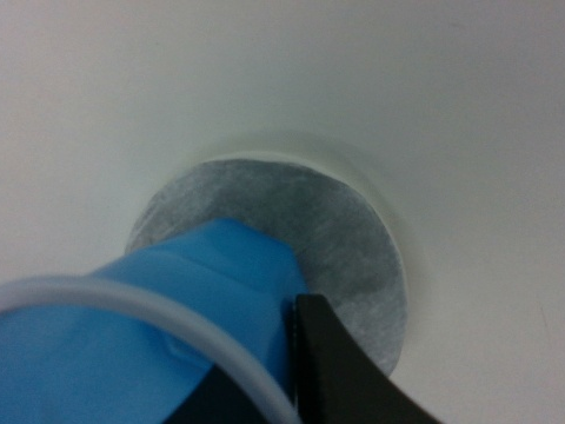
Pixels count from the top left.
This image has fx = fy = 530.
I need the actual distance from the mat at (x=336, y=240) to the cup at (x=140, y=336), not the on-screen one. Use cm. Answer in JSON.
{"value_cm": 5.8}

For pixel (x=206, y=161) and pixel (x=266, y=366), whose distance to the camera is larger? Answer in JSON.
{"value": "pixel (x=206, y=161)"}

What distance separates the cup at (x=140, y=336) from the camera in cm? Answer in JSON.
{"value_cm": 14.2}

